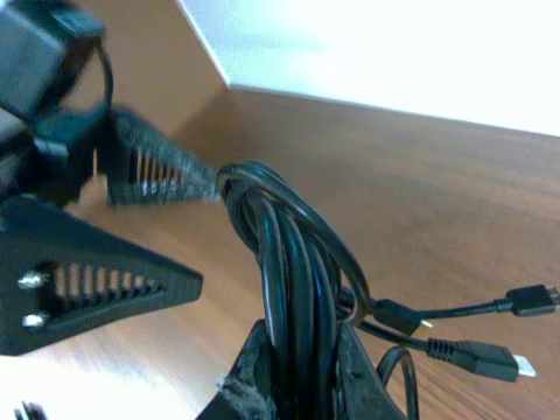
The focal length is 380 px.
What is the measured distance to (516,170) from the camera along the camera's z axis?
0.503m

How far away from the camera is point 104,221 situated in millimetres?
871

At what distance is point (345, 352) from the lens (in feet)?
0.247

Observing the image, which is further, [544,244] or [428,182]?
[428,182]

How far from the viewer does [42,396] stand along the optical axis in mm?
610

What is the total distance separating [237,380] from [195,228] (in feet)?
2.202

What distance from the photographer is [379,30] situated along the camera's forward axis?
1.959 feet

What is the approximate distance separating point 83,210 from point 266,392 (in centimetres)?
99.6

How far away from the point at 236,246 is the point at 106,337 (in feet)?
0.823

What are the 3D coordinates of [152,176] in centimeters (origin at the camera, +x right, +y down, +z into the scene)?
(-7.9, -2.1, 24.6)

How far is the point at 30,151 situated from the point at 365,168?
0.521 meters

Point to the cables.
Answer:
(288, 252)

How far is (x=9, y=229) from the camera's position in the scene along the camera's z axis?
0.451ft

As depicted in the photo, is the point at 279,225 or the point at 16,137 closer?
the point at 279,225

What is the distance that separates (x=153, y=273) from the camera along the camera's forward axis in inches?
6.33

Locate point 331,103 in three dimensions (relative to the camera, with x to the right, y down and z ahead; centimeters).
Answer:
(11.3, -22.9, 80.5)

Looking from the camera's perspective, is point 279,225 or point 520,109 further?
point 520,109

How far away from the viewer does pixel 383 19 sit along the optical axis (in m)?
0.577
